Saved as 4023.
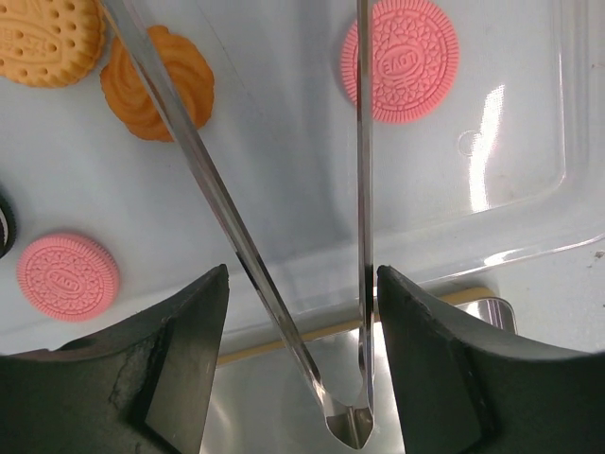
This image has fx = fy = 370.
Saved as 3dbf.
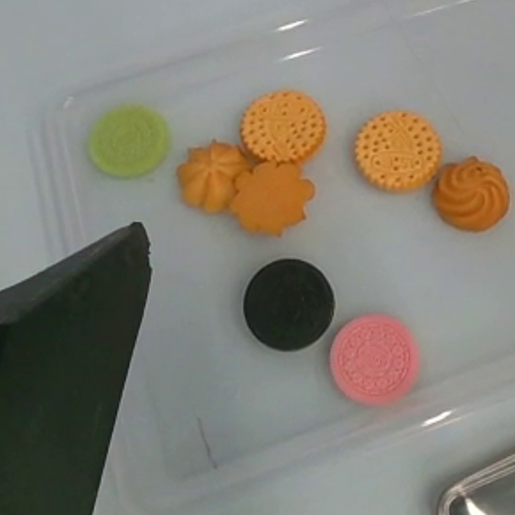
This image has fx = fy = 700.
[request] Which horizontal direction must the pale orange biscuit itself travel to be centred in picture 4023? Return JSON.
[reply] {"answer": "right"}
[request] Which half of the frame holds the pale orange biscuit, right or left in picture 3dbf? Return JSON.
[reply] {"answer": "right"}
